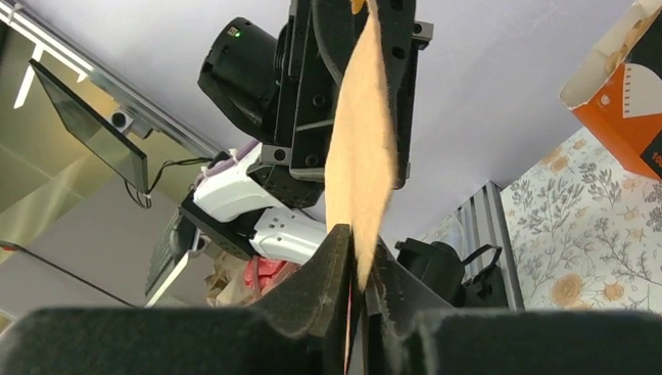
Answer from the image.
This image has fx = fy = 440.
distance from point 560,281 to point 611,131 (cm): 17.3
point 24,215/point 326,34 closer to camera: point 326,34
more distant of point 410,183 / point 560,281: point 410,183
